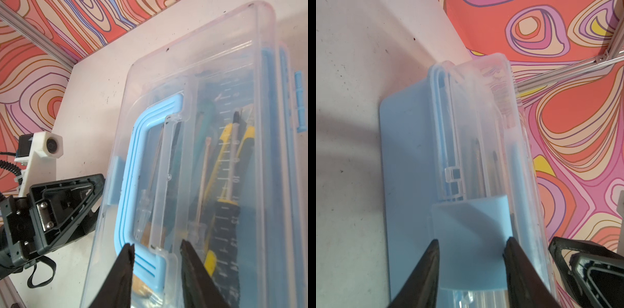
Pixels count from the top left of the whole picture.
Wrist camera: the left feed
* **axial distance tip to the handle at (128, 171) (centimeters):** 7
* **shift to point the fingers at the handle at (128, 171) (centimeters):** 2 left, 1 up
